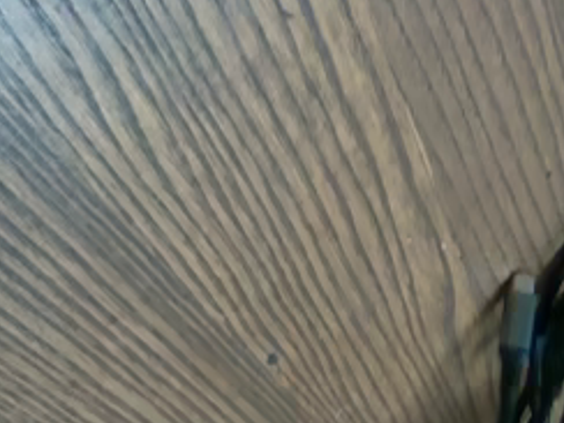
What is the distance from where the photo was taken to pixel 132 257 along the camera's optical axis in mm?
162

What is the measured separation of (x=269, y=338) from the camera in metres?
0.206

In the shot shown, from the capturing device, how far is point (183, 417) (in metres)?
0.198

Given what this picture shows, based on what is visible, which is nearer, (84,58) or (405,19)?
(84,58)

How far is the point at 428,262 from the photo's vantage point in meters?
0.242

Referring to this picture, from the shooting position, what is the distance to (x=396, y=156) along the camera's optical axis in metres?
0.206

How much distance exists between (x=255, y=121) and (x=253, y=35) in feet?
0.063

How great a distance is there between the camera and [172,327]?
7.08 inches

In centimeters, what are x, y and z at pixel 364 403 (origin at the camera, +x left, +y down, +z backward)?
(-2.8, 6.7, -25.8)

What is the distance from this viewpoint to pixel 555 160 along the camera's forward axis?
0.264m

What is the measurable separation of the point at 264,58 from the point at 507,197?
0.123 metres

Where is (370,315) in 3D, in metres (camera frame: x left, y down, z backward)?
(-0.027, 0.033, -0.234)

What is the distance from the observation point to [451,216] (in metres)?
0.237

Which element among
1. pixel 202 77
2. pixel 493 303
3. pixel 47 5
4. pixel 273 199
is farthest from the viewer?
pixel 493 303

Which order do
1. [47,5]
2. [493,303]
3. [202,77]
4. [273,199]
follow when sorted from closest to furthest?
[47,5] < [202,77] < [273,199] < [493,303]

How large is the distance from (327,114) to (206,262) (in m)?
0.045

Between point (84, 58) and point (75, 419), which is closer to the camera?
point (84, 58)

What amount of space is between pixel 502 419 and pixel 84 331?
228mm

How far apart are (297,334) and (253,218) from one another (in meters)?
0.049

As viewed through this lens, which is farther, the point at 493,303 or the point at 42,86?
the point at 493,303

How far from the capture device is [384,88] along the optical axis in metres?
0.190

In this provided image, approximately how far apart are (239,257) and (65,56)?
70 mm

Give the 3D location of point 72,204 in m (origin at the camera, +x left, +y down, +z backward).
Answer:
(0.041, -0.001, -0.146)
